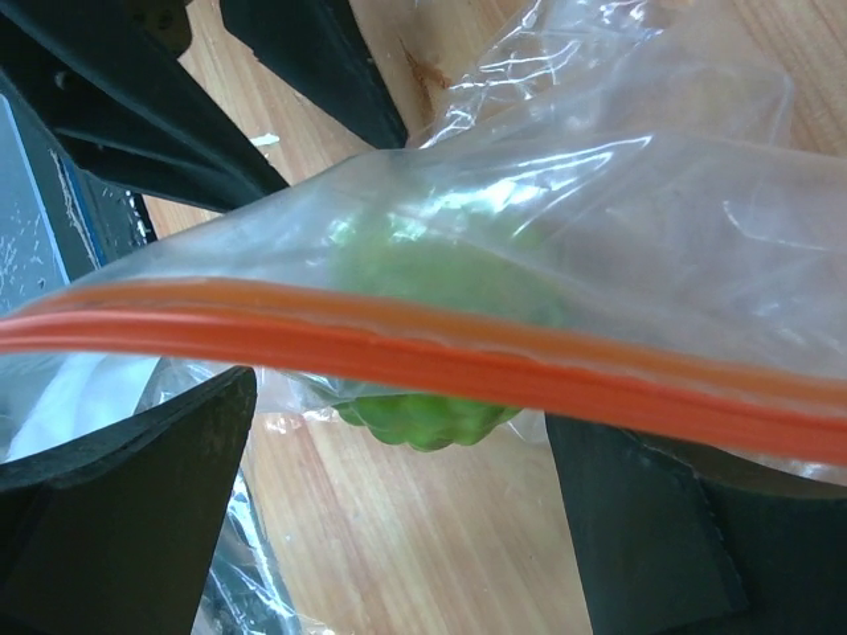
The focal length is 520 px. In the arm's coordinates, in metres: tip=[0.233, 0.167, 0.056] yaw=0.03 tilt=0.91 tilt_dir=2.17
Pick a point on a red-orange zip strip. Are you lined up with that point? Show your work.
Red-orange zip strip: pixel (245, 323)
Going straight down, the gripper lands at: (397, 381)
Gap right in the image ≈ 0.004 m
Gap up in the image ≈ 0.024 m
Image right, in the arm's axes = (cos(yaw), sin(yaw)) = (cos(0.03), sin(0.03)) = (1.000, 0.030)
Image up, in the arm's axes = (-sin(yaw), cos(yaw)) = (-0.030, 1.000)
Move = gap right × image right + gap up × image up = 0.004 × (1.000, 0.030) + 0.024 × (-0.030, 1.000) = (0.003, 0.024) m
Target = tip + move = (0.233, 0.167) + (0.003, 0.024) = (0.236, 0.191) m
Length of the move = √(0.003² + 0.024²) = 0.024 m
Lined up (within 0.02 m)? 0.024 ≥ 0.02, so no
